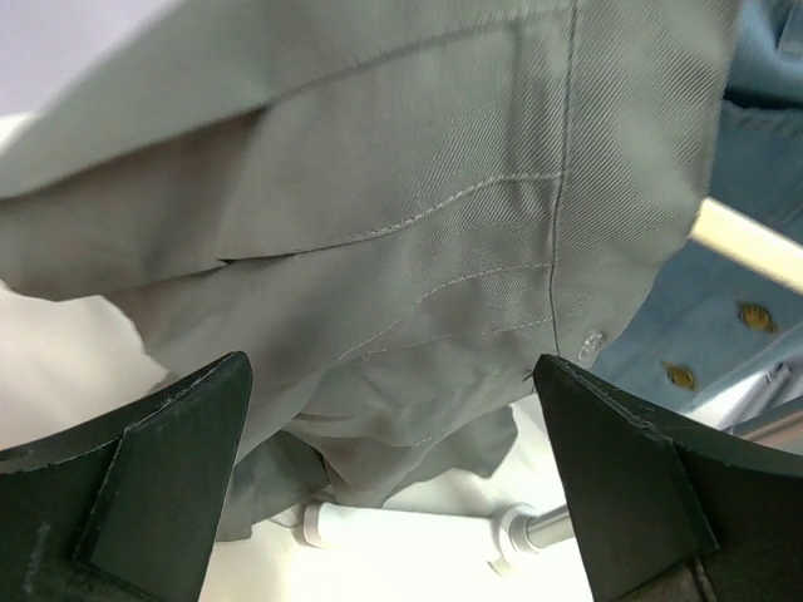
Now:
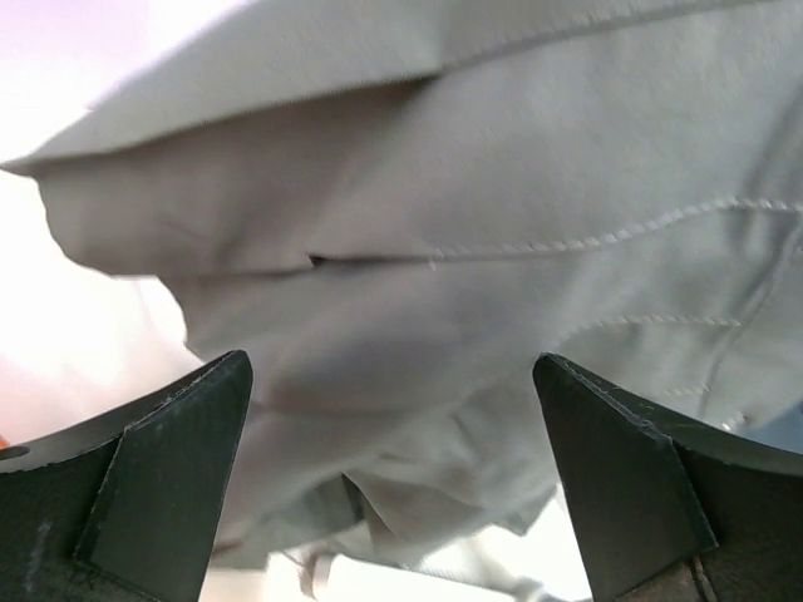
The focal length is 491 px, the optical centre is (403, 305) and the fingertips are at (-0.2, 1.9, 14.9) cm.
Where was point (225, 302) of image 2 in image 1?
[164, 307]
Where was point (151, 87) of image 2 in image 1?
[47, 136]
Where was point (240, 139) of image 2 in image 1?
[134, 172]
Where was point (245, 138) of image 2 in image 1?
[138, 170]
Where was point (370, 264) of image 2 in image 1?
[266, 259]
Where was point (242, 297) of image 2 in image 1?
[176, 300]
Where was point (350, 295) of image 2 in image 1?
[259, 286]
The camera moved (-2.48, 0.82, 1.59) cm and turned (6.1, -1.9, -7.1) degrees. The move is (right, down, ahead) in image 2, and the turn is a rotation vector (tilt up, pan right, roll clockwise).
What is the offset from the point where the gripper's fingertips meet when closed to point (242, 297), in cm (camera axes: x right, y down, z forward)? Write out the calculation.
Match in image 1: (176, 300)
Lens distortion: small
Corrected for the turn = (176, 300) rotated by (-6.1, 1.9, 7.1) degrees = (194, 325)
Parallax in x = 194 − 242 = -48 px
Pixels from centre = 194 − 403 = -209 px
Depth = (focal length × move right − pixels from centre × move ahead) / parallax = (491 × (-2.48) − (-209) × 1.59) / (-48) = (-1217.68 − (-332.31)) / (-48) = -885.37 / (-48) = 18.4 cm
Right of the camera = (x − centre x) × depth / focal length = (242 − 403) × 18.4 / 491 = -6.0 cm
Down from the camera = (y − centre y) × depth / focal length = (297 − 305) × 18.4 / 491 = -0.3 cm
From the fingertips = (right, down, depth) − fingertips = (-6.0, -0.3, 18.4) − (-0.2, 1.9, 14.9) = (-5.8, -2.2, 3.5) cm
Between the fingers? no
